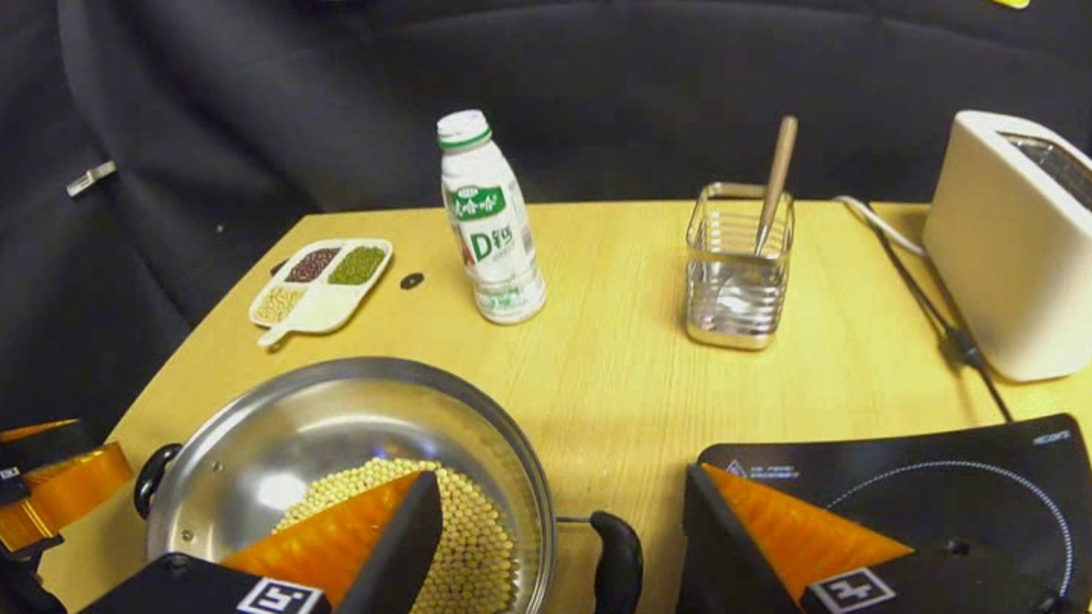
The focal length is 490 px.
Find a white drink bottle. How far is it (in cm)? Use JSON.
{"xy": [475, 177], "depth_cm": 35.3}
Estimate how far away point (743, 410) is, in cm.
32.0
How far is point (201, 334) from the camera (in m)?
0.488
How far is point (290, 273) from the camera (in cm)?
54.1
